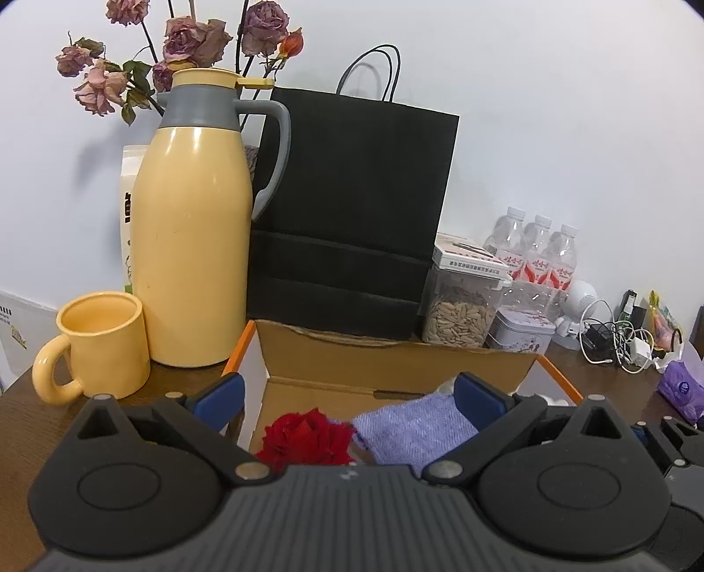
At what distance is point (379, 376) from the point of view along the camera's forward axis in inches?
13.37

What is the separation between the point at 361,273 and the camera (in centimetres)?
44.7

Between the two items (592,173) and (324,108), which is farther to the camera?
(592,173)

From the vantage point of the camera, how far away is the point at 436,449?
0.20 meters

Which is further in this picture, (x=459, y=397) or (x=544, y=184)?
(x=544, y=184)

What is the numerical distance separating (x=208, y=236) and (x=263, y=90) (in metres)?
0.30

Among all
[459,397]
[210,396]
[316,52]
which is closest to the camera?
[210,396]

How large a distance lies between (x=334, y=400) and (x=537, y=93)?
610 mm

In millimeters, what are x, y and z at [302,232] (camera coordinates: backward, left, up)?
(-433, 64, 83)

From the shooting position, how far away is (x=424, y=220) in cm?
41.9

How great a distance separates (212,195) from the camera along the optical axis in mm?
280

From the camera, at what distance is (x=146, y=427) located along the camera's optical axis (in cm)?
7.9

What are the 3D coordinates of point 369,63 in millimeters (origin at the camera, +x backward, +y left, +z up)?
(-438, -32, 375)

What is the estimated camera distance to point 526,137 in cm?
47.8

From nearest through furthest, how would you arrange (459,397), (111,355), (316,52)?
(459,397) → (111,355) → (316,52)

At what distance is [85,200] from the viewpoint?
19.71 inches

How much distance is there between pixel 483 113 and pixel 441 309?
0.34m

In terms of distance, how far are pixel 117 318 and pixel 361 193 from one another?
0.33 meters

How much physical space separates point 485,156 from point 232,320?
18.64 inches

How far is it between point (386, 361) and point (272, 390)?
122 millimetres

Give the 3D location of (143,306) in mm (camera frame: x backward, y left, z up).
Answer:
(-294, 215, -13)

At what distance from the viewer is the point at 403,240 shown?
0.43 metres

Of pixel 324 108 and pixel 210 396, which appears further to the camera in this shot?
pixel 324 108
